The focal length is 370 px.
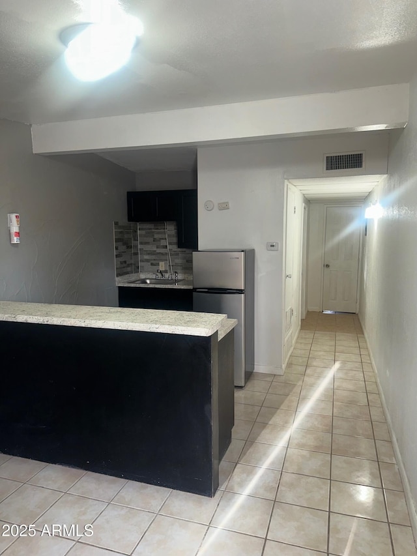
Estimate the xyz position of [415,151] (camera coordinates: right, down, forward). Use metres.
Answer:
(1.23, -0.75, 2.17)

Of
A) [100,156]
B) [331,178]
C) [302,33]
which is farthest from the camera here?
[100,156]

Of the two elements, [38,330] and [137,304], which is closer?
[38,330]

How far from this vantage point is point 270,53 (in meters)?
1.94

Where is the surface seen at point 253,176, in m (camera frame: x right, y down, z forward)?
(0.46, -1.03, 3.70)

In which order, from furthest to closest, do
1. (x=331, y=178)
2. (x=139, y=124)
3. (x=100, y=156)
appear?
(x=100, y=156)
(x=331, y=178)
(x=139, y=124)

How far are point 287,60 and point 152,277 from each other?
3.75 meters

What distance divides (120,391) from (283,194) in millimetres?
2458

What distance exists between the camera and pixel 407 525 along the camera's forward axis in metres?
1.88

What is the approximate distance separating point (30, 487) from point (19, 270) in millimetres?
1732

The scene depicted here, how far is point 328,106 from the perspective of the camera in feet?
8.41

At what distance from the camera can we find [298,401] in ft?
10.8

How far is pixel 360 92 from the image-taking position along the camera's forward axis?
248 centimetres

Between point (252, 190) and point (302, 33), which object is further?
point (252, 190)

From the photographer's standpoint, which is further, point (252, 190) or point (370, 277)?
point (370, 277)

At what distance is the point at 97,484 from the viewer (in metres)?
2.21

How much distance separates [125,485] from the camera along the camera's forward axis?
219 centimetres

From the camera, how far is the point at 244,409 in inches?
124

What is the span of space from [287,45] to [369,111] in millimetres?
926

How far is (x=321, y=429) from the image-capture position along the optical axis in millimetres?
2816

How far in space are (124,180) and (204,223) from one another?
5.57 ft

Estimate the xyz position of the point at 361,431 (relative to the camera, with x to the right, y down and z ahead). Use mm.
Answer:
(1171, 1174, 2805)

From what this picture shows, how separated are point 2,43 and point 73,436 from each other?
222 centimetres
